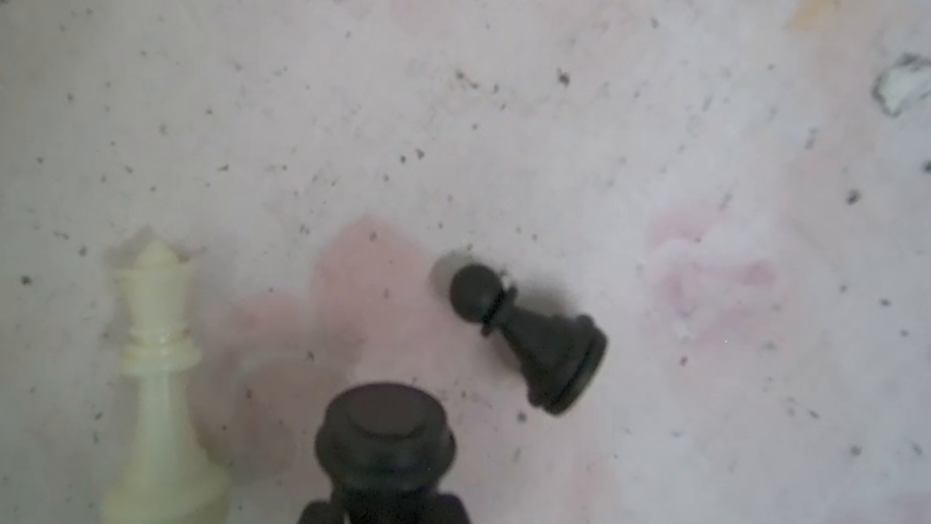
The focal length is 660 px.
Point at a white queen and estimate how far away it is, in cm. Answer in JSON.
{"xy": [157, 418], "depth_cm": 10.0}
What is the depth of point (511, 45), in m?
0.11
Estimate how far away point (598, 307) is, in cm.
11.2
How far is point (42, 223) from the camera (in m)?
0.11
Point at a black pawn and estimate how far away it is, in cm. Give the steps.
Position in the image: (533, 330)
Opposite edges: (450, 305), (593, 377)
Span in the image = √((593 − 450)² + (377 − 305)²) = 160 px
Real span ≈ 2.4 cm
Depth = focal length × real span ÷ span in the image = 660 × 2.4 ÷ 160 = 9.9 cm
